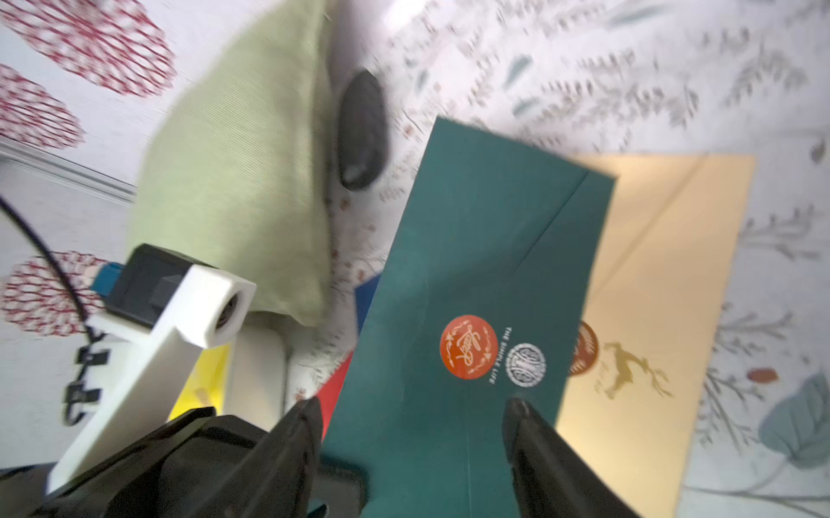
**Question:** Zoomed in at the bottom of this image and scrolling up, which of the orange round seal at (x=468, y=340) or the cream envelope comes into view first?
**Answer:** the orange round seal

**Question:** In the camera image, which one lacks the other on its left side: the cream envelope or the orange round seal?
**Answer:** the orange round seal

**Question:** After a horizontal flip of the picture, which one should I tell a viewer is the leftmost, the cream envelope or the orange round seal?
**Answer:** the cream envelope

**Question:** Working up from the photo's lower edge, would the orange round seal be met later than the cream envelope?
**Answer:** no

